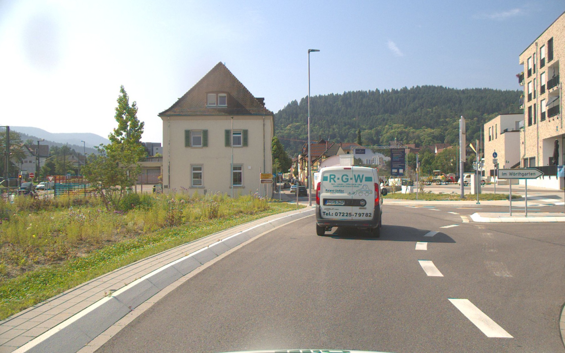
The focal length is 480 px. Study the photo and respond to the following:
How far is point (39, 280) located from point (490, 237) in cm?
1105

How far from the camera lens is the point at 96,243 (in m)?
10.9

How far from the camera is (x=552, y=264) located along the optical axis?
877cm

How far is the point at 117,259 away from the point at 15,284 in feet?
6.96

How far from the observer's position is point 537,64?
5915cm

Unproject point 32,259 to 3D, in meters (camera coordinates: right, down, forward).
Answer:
(-4.97, 1.61, 9.29)

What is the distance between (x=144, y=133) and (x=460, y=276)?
2182 cm

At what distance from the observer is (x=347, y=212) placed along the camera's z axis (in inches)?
482

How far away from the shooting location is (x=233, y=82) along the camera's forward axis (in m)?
52.6

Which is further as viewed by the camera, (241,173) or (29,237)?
(241,173)

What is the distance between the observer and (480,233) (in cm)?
1404

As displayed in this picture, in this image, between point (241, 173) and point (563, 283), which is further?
point (241, 173)

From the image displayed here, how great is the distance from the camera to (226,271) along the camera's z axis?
25.5 ft

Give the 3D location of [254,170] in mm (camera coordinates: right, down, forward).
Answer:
(-3429, -344, 50218)

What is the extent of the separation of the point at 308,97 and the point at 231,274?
61.9 ft

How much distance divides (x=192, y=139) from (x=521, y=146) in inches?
1815

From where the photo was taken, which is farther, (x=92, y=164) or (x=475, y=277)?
(x=92, y=164)

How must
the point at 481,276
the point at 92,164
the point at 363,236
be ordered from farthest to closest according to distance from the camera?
1. the point at 92,164
2. the point at 363,236
3. the point at 481,276

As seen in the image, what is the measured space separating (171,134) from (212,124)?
4.42m

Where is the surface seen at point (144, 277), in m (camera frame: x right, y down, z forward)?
(-1.95, 1.35, 6.49)

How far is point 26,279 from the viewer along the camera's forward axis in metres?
7.48

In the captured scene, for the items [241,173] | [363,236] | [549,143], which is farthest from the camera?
[549,143]

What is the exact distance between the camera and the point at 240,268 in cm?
804
